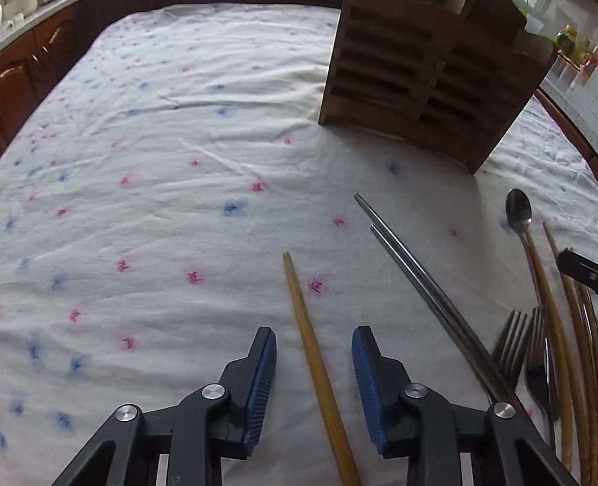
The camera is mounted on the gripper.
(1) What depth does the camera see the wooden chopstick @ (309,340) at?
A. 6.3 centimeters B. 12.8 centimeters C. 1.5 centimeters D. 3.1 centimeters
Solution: B
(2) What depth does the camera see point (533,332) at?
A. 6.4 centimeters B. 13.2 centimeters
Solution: B
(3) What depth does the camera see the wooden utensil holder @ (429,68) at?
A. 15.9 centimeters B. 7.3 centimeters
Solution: A
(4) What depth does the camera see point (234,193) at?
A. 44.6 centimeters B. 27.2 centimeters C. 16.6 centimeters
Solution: C
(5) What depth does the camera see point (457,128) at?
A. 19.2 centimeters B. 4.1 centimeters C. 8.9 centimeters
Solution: A
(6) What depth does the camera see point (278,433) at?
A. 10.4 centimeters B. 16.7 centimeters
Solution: A
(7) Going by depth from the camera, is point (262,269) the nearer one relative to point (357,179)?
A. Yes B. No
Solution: A
